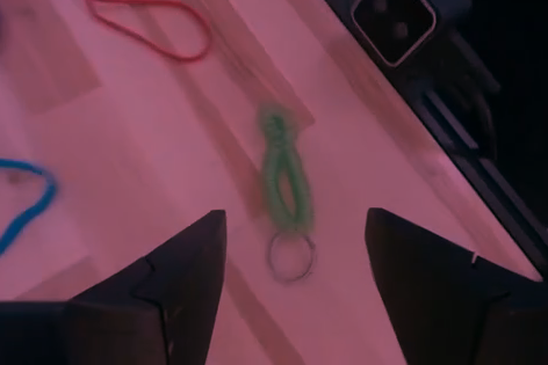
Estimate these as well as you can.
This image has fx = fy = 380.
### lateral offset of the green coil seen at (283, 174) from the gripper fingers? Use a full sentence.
To line the gripper up with the green coil seen at (283, 174), it needs to move 0.2 centimetres left.

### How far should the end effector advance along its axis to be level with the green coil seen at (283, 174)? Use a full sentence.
Along where the gripper points, the separation between its tips and the green coil seen at (283, 174) is 8.3 centimetres.

